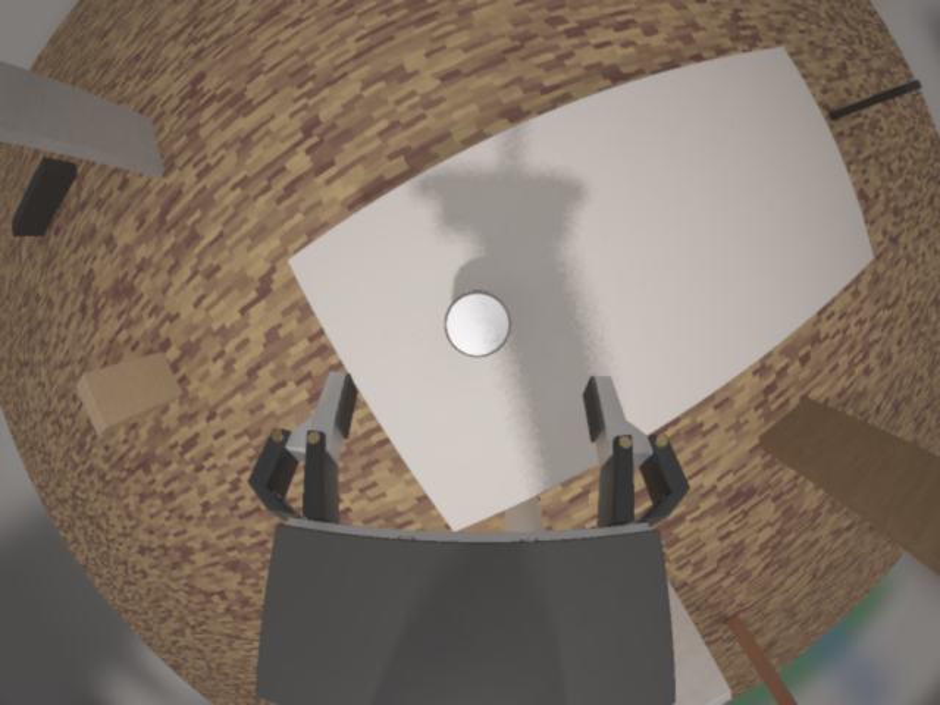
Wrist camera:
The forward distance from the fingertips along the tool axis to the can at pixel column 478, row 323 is 20cm.
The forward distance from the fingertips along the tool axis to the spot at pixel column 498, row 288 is 30cm.
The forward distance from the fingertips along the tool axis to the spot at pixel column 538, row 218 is 37cm.
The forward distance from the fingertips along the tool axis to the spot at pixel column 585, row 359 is 24cm.
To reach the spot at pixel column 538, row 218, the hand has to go right.
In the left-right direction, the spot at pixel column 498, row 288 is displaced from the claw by 4cm to the right.
